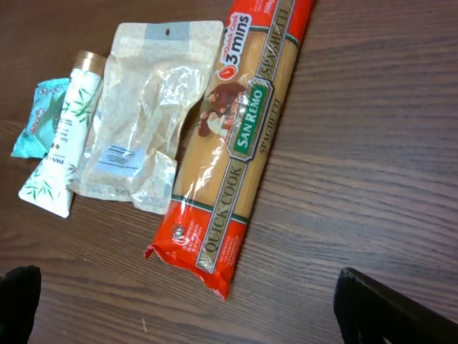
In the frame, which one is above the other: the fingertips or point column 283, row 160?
Point column 283, row 160.

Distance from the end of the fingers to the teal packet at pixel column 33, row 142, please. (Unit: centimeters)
39.6 centimeters.

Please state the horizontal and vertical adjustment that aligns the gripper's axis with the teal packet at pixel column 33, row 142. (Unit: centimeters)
21.1 centimeters to the left / 7.0 centimeters down.

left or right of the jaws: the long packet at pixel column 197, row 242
Right.

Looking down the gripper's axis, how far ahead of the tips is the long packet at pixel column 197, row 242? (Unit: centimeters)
15.0 centimeters.

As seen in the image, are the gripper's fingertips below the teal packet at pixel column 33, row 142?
Yes.

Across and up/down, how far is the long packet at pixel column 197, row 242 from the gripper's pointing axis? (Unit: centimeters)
1.0 centimeters to the right / 9.9 centimeters down.

